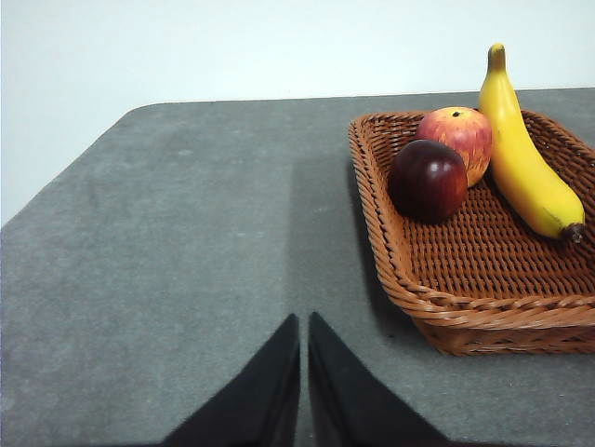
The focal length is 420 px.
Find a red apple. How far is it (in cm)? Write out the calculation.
Location: (456, 140)
Edges: (435, 110), (488, 163)
Size in the image = √((488 - 435)² + (163 - 110)²) = 75 px
Actual size ≈ 6.6 cm
Depth = focal length × actual size / size in the image = 420 × 6.6 / 75 = 37.0 cm
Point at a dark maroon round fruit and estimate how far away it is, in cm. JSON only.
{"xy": [428, 180], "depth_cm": 32.5}
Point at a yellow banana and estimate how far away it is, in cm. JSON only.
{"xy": [521, 158], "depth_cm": 35.2}
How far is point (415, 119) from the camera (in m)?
0.433
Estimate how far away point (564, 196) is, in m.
0.308
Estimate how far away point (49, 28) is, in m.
0.659
